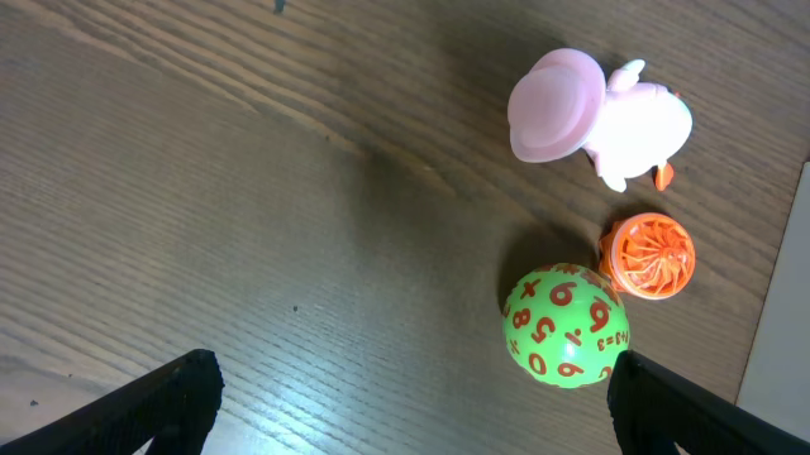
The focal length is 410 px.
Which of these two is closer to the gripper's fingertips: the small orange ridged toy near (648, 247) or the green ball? green ball
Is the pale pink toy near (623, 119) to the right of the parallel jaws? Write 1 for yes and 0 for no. 1
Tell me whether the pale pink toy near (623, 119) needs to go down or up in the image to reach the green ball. down
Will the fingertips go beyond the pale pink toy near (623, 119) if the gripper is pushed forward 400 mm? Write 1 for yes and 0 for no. 1
